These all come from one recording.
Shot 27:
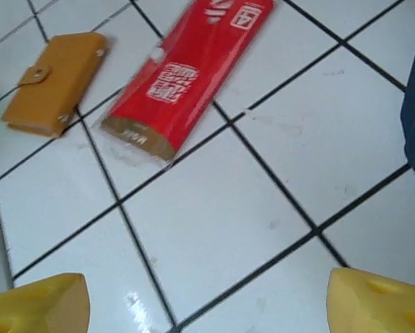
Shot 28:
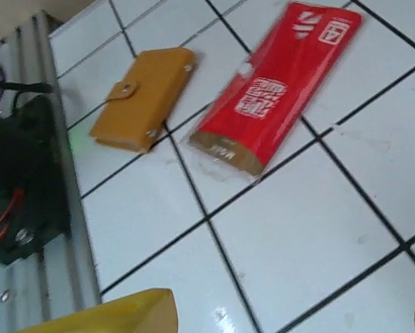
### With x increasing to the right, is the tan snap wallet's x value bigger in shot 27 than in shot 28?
no

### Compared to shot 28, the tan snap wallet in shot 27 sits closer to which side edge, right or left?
left

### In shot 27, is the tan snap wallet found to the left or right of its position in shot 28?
left

